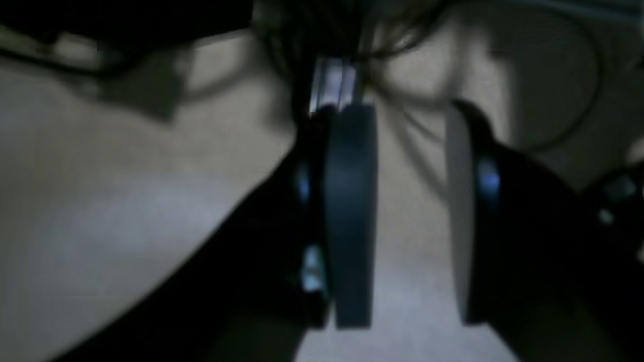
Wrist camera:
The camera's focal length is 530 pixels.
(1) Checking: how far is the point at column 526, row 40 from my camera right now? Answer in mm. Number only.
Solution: 236
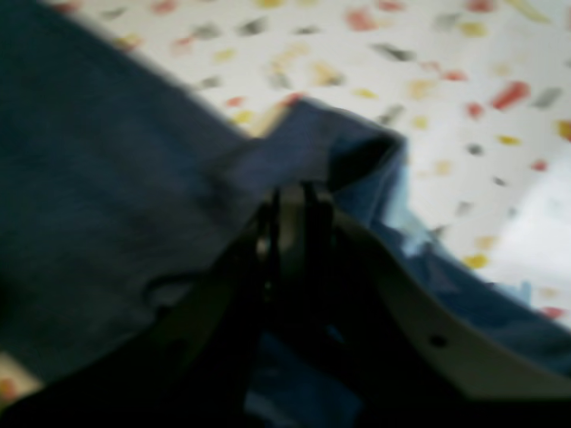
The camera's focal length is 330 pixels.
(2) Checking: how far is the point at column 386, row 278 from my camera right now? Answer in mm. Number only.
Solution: 71
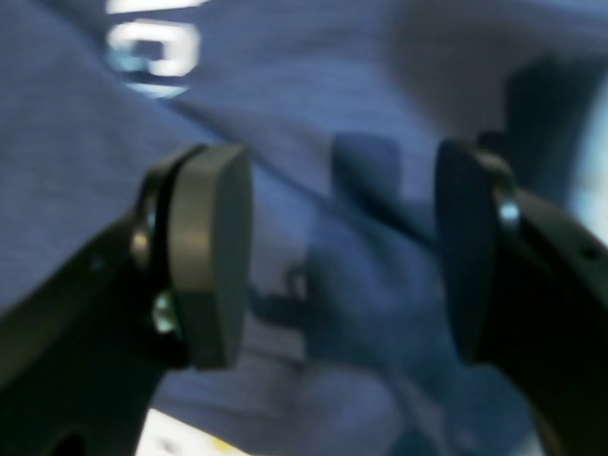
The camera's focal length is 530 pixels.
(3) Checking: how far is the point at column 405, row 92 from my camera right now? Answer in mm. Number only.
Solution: 200
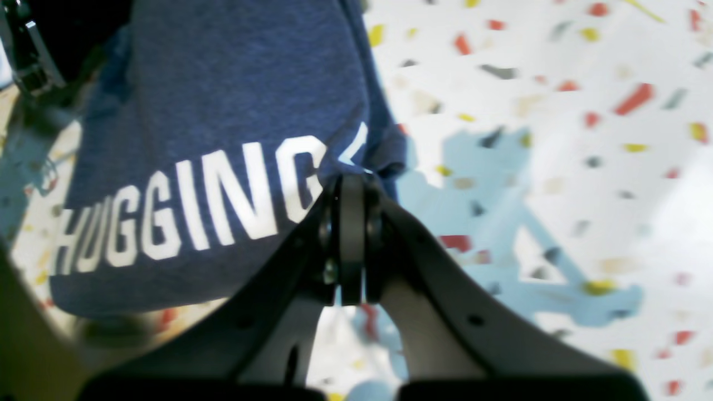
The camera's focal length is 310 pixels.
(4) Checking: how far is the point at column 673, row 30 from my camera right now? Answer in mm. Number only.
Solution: 150
